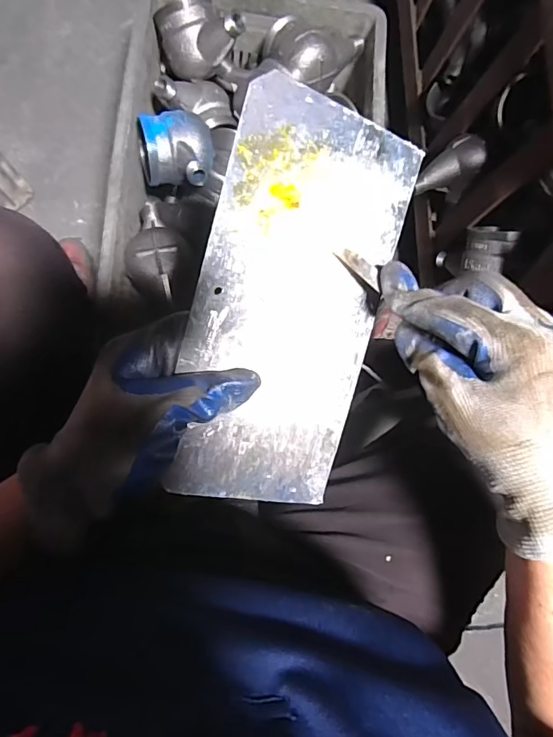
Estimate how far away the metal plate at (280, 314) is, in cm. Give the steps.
Opposite edges: (337, 102), (233, 499)
Actual size ≈ 24.6 cm
Size in the image = sqrt((337 - 233)^2 + (499 - 102)^2) = 410 px
Focal length ≈ 450 px
Distance = focal length * actual size / size in the image = 450 * 24.6 / 410 = 27.0 cm
